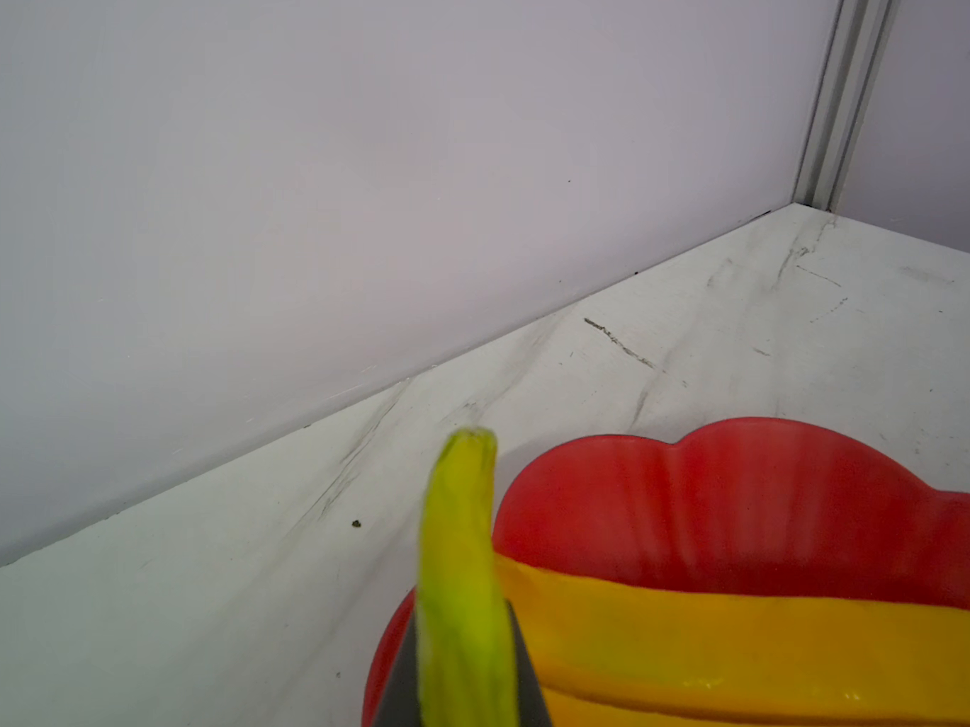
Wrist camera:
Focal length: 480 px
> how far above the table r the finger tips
The drop is 11.6 centimetres.
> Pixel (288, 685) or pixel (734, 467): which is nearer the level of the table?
It's pixel (288, 685).
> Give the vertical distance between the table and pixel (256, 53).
It's 19.7 centimetres up.
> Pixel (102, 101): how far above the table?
Its height is 19.1 centimetres.
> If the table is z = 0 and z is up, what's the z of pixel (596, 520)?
Its height is 3.5 centimetres.
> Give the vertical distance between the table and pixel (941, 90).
Its height is 8.4 centimetres.
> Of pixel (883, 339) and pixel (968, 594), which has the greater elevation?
Pixel (968, 594) is higher.
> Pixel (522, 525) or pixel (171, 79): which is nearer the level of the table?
It's pixel (522, 525).
